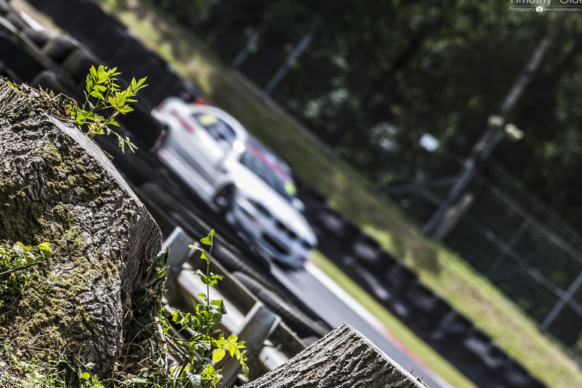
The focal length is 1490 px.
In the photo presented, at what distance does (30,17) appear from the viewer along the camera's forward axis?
31005 millimetres

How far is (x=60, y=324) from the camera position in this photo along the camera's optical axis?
19.0ft

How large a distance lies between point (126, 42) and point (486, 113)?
29568mm

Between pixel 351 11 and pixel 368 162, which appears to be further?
pixel 351 11

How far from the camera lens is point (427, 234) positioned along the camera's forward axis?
42.9 meters

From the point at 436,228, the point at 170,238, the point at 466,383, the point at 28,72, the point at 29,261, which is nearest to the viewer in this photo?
the point at 29,261

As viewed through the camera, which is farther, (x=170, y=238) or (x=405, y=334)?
(x=405, y=334)

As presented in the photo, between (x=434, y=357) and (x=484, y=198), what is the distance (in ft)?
45.5

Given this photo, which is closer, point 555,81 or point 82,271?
point 82,271

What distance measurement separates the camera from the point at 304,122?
153 ft

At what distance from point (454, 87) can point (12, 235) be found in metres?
55.5

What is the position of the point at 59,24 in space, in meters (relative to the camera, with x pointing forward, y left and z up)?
(34.40, 5.33, 3.89)

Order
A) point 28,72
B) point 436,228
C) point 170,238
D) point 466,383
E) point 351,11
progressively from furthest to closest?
point 351,11, point 436,228, point 466,383, point 28,72, point 170,238

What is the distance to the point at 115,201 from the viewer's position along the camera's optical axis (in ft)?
19.9

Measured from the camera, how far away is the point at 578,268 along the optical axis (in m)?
41.0

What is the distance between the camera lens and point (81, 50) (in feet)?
54.3

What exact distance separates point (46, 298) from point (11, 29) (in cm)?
968

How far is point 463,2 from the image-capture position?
61517mm

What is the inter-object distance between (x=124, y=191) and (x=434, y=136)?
4268cm

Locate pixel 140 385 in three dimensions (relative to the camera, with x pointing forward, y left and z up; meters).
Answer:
(6.17, 0.62, -0.79)

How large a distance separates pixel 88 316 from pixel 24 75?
26.6 feet

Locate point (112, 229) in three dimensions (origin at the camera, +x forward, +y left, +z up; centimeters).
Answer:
(604, 72, -14)

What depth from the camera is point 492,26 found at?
60831mm
